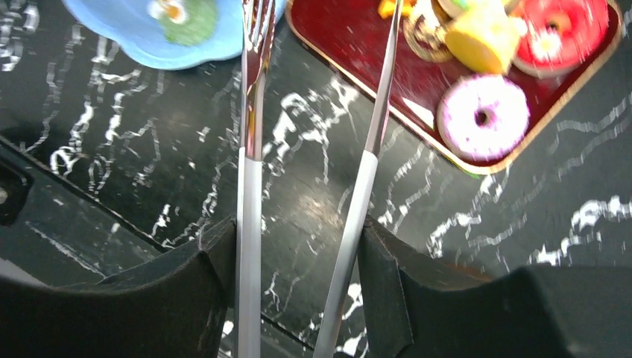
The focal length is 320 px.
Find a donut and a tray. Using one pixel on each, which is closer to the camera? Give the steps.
Donut: pixel (484, 110), depth ≈ 26.6 cm
Tray: pixel (340, 27), depth ≈ 29.6 cm
Depths: 26.6 < 29.6
Closer: donut
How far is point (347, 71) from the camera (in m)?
0.30
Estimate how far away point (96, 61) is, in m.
0.34
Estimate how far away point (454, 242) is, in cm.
30.9
